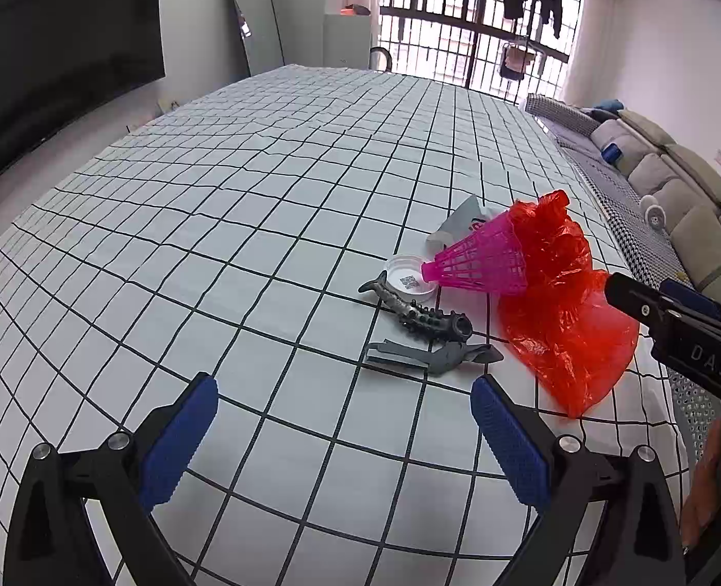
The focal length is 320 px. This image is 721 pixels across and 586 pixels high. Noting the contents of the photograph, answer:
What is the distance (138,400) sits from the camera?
0.15 metres

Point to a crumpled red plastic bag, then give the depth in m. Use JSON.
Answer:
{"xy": [564, 319], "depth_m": 0.179}

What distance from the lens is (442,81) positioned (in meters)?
3.10

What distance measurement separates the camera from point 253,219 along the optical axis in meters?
0.26

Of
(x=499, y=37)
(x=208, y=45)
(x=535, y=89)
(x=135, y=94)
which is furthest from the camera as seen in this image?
(x=535, y=89)

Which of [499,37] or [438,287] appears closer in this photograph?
[438,287]

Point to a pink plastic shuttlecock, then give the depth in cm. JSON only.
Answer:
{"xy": [479, 263], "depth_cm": 18.6}

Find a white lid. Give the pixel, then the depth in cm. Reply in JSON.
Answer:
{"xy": [409, 280], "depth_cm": 22.9}

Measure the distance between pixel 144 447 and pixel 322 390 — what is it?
11.4 centimetres

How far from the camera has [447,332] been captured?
188 mm

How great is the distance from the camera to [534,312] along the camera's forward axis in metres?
0.19

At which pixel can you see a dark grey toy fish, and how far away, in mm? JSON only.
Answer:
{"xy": [420, 311], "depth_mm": 194}

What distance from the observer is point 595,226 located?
0.33 m

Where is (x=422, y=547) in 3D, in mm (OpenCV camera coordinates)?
(32, 124, 115)

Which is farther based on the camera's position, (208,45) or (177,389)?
(208,45)

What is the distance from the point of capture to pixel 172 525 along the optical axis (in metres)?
0.10

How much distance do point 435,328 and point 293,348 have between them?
86mm

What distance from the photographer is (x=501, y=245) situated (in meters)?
0.17

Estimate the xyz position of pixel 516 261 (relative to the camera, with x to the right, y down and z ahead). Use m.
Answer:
(0.093, -0.019, 0.173)

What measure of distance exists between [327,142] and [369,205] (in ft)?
0.53

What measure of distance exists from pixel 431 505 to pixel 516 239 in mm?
153
